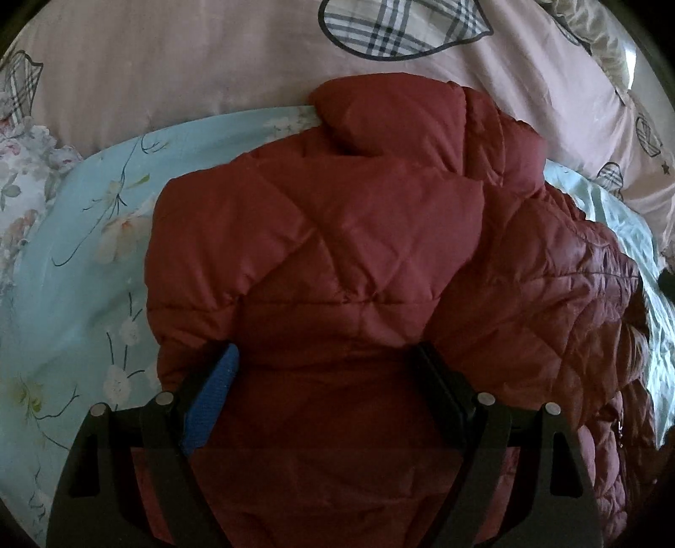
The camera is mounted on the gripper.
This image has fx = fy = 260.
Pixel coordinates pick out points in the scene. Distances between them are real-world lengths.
est. distance point (252, 126) to point (362, 132) - 12 centimeters
measured depth of point (256, 113) - 23 centimeters
distance camera to point (362, 132) - 17 centimeters
distance from camera to point (267, 110) - 23 centimeters
point (276, 276) z-depth - 10 centimeters
point (277, 136) depth (from camera) - 22 centimeters
extra depth of point (252, 126) over point (379, 181) - 12 centimeters
3D distance between point (379, 181) and point (277, 136) - 16 centimeters
